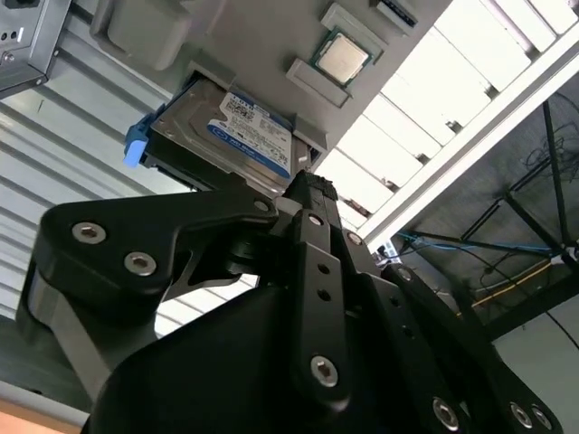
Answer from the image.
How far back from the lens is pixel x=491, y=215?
Approximately 52.4 inches.
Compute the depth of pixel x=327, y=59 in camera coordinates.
It's 11.2 inches away.
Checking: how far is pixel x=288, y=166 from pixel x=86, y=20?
Estimated: 8.4 inches.
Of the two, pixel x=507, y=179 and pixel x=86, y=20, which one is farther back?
The farther one is pixel x=507, y=179.
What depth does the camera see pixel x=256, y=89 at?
Roughly 12.0 inches from the viewpoint.
